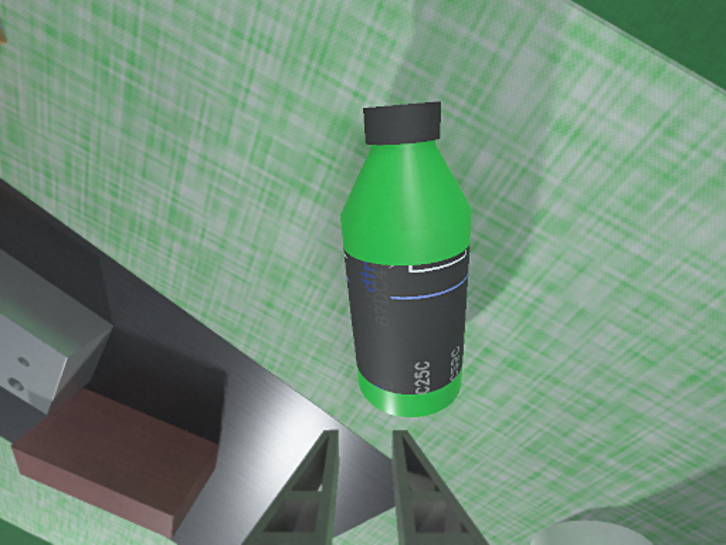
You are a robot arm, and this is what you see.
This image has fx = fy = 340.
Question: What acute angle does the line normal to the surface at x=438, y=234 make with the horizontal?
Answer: About 58°

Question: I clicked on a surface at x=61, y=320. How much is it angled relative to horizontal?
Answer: About 90°

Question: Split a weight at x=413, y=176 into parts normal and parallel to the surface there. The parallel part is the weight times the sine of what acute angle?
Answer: About 34°

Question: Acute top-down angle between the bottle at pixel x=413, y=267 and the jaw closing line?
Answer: About 86°

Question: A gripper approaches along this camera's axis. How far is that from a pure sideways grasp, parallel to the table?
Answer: About 61°

